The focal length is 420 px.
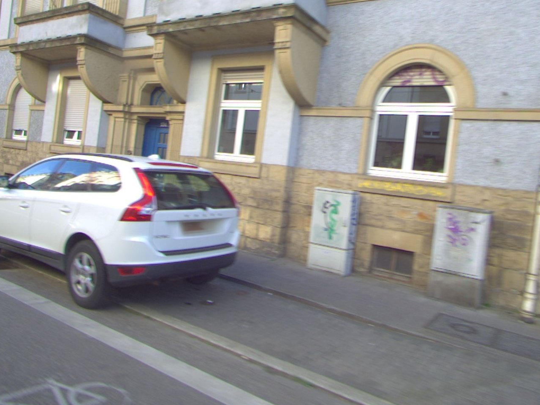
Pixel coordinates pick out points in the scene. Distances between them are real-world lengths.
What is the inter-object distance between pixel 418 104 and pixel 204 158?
4.74m

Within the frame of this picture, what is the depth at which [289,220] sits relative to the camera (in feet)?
26.9

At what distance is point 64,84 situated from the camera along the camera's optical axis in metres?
13.3

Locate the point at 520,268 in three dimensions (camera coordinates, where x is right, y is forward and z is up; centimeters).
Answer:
(364, 570, -93)

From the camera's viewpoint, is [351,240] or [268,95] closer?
[351,240]

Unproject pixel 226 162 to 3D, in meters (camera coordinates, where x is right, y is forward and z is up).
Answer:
(-0.91, 8.96, 0.81)

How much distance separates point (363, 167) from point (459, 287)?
260 cm

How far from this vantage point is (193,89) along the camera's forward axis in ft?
31.9

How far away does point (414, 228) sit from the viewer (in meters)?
6.70

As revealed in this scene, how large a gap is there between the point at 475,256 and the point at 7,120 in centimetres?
1619

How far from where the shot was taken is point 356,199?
7.15 metres

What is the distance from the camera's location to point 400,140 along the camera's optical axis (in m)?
12.1

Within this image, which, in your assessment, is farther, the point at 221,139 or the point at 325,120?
the point at 221,139

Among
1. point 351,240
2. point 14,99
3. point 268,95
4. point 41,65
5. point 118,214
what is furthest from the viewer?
point 14,99

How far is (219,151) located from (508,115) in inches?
236

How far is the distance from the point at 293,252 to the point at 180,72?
4.74 meters

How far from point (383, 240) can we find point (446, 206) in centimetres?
134

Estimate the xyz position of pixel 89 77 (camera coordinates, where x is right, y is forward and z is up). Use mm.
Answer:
(-4564, 11201, 3092)

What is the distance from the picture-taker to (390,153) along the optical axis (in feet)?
38.0

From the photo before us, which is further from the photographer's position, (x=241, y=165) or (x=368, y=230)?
(x=241, y=165)

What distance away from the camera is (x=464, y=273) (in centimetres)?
587

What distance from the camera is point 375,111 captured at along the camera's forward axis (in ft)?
24.2

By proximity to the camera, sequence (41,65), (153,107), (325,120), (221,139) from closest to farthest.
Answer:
1. (325,120)
2. (221,139)
3. (153,107)
4. (41,65)
